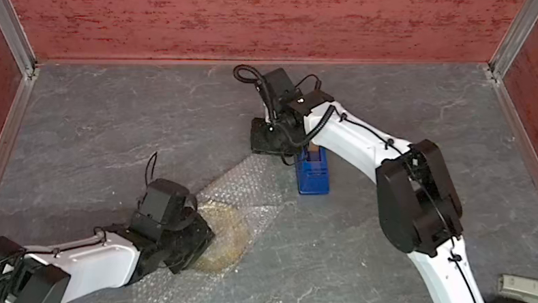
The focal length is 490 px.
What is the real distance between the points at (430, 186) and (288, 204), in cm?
36.0
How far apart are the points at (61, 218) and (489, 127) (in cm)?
94.6
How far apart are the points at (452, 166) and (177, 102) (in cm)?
62.4
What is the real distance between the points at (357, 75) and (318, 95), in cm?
43.3
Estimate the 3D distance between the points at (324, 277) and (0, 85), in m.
0.84
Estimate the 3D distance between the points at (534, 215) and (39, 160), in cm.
102.2
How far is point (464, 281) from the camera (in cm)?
64.9
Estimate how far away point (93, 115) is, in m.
1.14
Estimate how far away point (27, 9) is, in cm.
115.5
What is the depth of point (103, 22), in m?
1.17
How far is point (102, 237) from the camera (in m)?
0.65
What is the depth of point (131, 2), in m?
1.12
